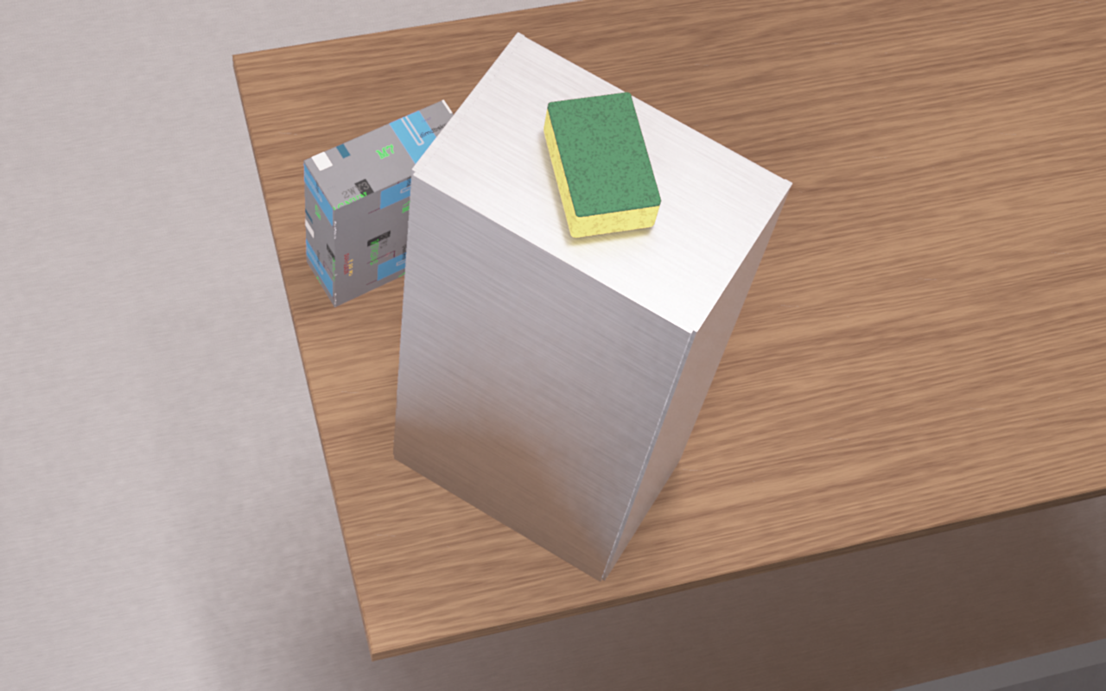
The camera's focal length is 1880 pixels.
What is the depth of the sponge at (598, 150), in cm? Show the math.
Real size ≈ 11.3 cm
Edges: (585, 98), (619, 231)
Size in the image = √((619 − 585)² + (231 − 98)²) = 137 px
Depth = focal length × real size / size in the image = 1880 × 11.3 / 137 = 155.1 cm
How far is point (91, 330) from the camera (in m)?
2.921
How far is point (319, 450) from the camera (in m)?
2.868
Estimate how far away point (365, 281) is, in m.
2.069
